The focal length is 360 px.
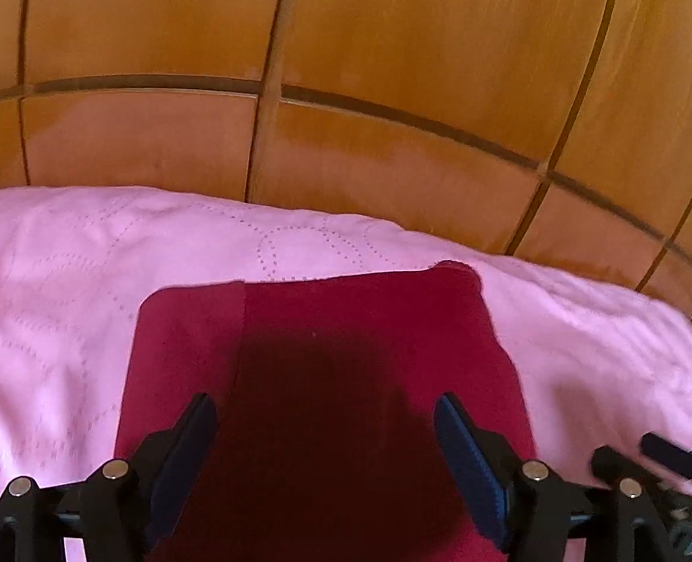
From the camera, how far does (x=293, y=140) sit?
16.22 inches

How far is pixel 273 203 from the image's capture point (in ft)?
1.513

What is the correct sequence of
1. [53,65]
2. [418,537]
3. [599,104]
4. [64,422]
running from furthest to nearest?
[599,104]
[53,65]
[64,422]
[418,537]

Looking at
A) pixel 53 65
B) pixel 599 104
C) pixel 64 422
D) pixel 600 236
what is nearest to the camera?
pixel 64 422

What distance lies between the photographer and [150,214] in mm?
327

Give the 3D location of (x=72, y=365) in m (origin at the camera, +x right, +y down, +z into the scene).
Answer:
(-0.181, 0.053, 0.184)

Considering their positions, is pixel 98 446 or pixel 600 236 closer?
pixel 98 446

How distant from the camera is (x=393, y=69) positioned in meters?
0.363

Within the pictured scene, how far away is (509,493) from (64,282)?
1.069ft

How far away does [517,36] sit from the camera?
32.9 centimetres

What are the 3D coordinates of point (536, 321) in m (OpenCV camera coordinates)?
(0.209, 0.041, 0.355)

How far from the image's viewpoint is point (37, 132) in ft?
1.112

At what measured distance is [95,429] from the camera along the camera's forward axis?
6.23 inches

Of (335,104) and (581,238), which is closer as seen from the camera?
(335,104)

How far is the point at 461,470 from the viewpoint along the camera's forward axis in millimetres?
87

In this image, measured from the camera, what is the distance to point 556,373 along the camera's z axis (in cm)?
29.5

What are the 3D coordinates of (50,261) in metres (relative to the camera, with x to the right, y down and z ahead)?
(-0.266, -0.023, 0.247)

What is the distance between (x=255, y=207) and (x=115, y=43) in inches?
11.24

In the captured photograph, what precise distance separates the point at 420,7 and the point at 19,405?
0.510 metres

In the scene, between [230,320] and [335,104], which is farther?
[335,104]

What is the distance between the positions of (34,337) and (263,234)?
23.3 centimetres

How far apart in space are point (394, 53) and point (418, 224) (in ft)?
0.769

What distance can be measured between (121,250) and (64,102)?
0.897ft
